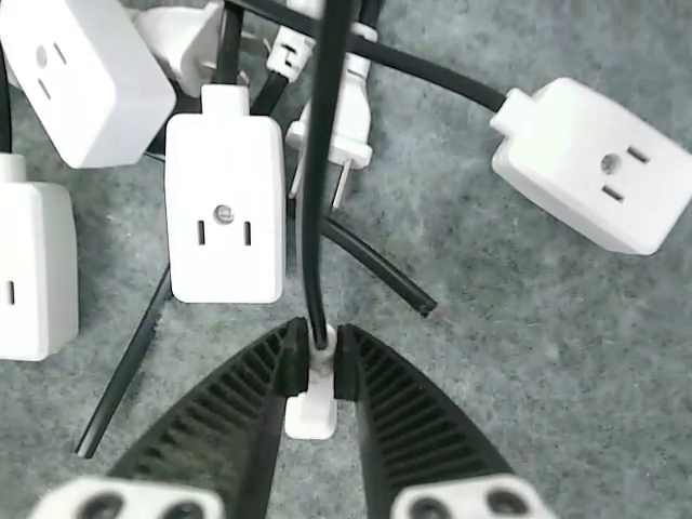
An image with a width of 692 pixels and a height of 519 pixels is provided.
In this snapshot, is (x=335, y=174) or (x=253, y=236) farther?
(x=335, y=174)

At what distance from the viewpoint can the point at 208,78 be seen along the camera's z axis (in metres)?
0.139

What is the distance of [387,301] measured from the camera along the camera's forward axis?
0.156 metres

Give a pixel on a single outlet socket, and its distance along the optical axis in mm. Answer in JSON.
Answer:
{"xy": [228, 211], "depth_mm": 131}

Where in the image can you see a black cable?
(321, 162)

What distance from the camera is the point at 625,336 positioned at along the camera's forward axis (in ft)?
0.522

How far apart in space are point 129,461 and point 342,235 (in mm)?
82

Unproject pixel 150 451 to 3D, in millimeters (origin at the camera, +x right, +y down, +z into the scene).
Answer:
(-35, 33, 83)

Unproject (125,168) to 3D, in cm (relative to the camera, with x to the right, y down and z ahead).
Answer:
(-7.1, -2.8, 15.0)

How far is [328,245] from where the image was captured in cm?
15.4

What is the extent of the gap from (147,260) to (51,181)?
0.123ft

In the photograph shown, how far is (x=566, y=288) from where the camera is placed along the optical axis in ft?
0.515

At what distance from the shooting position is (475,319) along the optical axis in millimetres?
158

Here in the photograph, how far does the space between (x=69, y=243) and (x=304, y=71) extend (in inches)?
3.38

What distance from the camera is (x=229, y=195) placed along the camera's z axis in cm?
12.8

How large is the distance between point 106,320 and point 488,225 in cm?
12.5

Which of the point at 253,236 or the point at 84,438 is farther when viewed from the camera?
the point at 84,438

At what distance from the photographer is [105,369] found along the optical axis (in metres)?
0.158

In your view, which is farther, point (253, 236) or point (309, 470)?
point (309, 470)
